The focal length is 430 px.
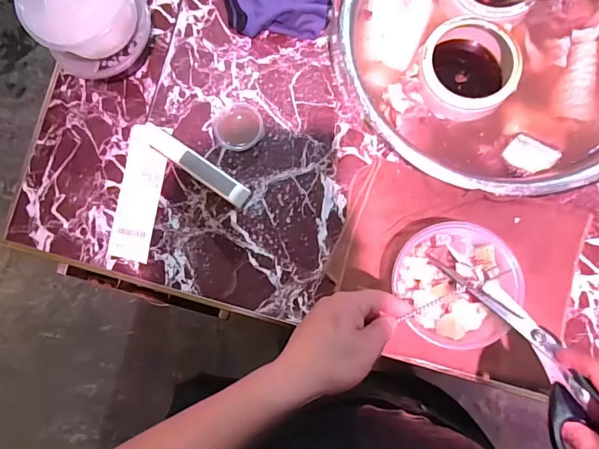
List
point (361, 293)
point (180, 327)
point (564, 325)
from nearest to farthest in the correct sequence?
point (361, 293), point (564, 325), point (180, 327)

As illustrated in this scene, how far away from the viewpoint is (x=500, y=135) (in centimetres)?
60.7

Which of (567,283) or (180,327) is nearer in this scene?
(567,283)

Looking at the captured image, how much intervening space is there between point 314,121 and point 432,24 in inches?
8.83

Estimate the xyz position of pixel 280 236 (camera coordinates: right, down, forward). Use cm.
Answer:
(-2.6, 1.6, 56.9)

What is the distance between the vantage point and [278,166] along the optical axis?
58.0cm

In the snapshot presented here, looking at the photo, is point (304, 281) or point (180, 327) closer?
point (304, 281)

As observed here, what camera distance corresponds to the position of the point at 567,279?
557 mm

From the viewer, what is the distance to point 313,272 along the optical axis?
561 mm

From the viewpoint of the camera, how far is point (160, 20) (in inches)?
23.76

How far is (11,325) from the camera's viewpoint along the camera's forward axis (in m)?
1.364

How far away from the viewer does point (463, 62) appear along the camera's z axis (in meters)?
0.625

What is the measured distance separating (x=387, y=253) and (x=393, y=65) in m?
0.265

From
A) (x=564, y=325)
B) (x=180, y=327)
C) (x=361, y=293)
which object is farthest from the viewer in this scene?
(x=180, y=327)

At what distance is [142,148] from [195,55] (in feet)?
0.499

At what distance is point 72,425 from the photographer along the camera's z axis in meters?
1.303

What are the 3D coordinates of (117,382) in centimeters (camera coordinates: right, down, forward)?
(-57.6, 50.0, 131.8)

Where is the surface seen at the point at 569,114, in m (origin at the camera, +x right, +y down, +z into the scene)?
(0.361, -0.148, 0.608)

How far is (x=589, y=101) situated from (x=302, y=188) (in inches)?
15.63

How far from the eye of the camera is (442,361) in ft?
1.804

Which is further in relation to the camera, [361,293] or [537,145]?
[537,145]

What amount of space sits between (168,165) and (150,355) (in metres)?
0.917

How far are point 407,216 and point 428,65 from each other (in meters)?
0.201
